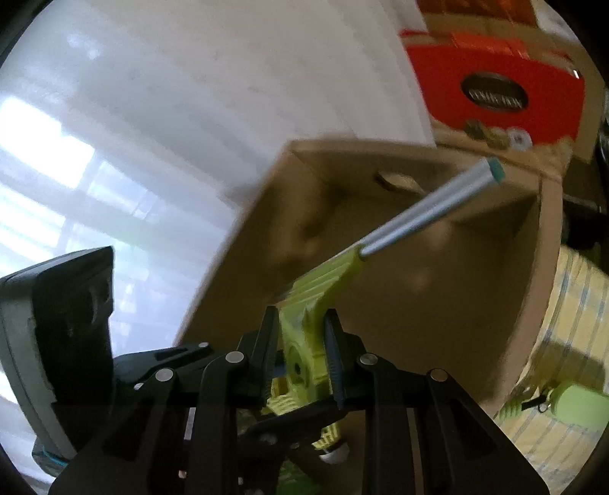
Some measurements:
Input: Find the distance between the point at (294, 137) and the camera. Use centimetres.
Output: Estimated at 20.5 centimetres.
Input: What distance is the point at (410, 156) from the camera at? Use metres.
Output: Looks like 0.126 metres.
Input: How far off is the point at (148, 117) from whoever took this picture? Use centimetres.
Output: I'd estimate 14.1 centimetres.
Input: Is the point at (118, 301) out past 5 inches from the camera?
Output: Yes.
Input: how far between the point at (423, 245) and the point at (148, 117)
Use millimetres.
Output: I'd say 262 millimetres.
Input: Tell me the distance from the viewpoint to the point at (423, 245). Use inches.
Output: Close to 7.2 inches.
